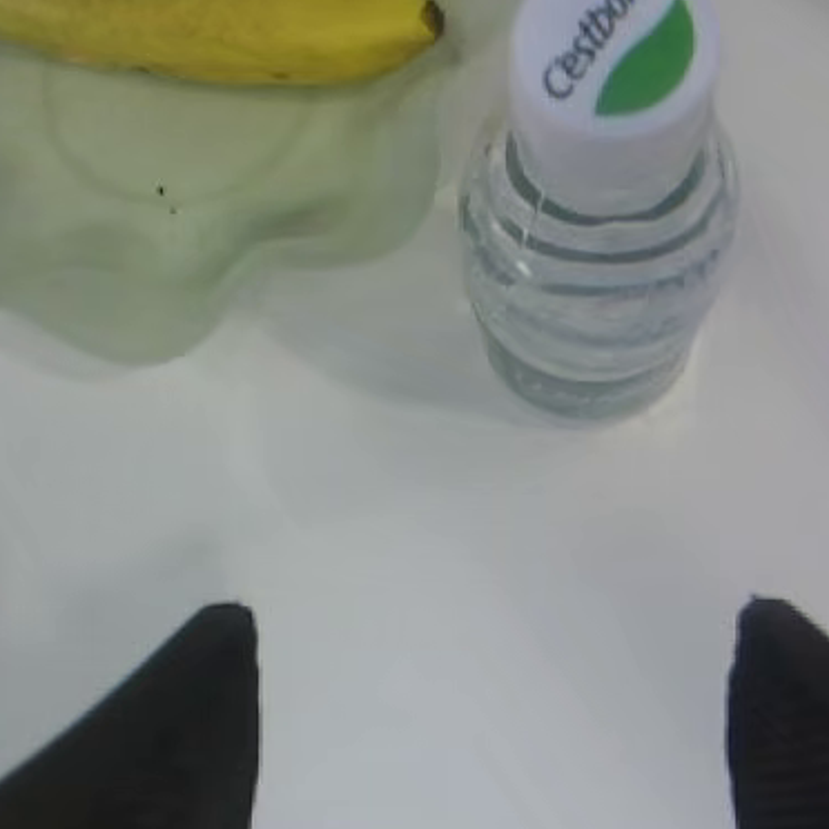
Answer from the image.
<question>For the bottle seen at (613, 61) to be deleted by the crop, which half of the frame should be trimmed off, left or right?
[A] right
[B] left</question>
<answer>[A] right</answer>
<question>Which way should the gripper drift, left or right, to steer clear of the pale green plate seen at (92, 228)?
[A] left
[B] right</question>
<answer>[B] right</answer>
